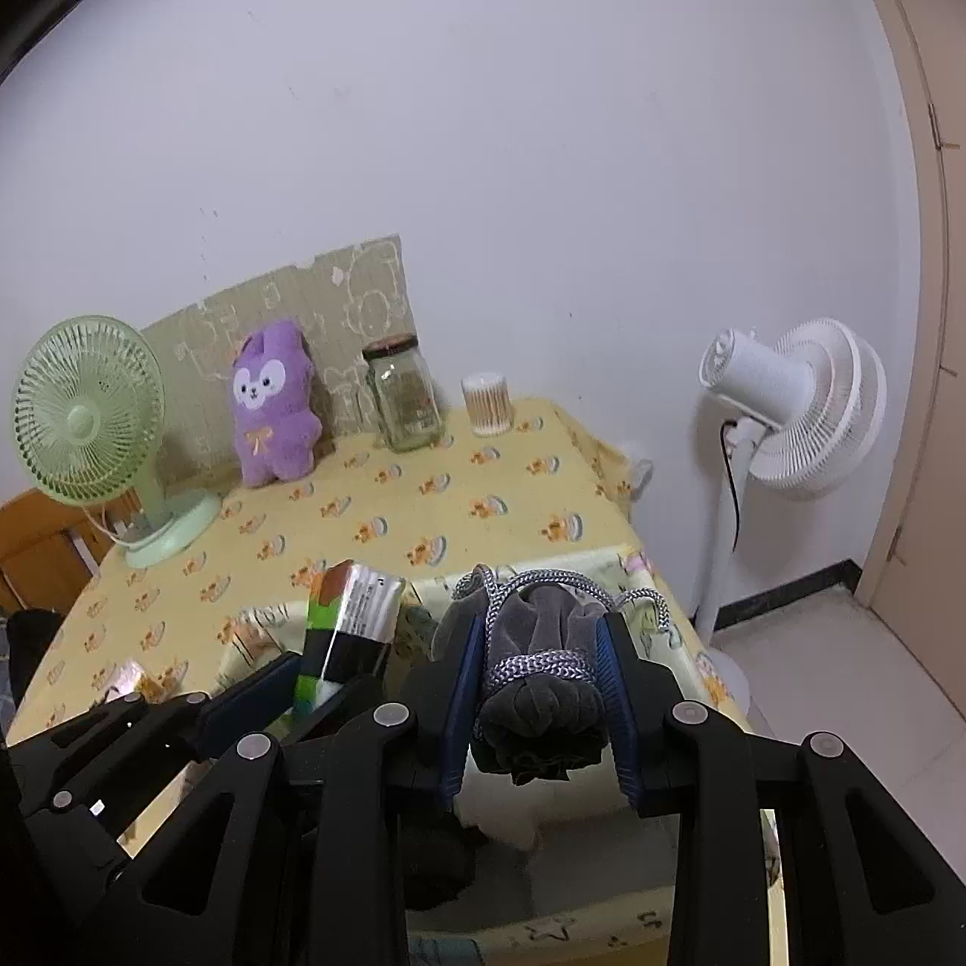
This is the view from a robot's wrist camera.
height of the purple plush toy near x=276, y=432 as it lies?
18.1 centimetres
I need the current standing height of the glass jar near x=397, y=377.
13.2 centimetres
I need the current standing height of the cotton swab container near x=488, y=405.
6.8 centimetres
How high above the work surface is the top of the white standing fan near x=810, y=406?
8.9 centimetres
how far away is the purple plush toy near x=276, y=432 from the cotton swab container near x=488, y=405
27.9 centimetres
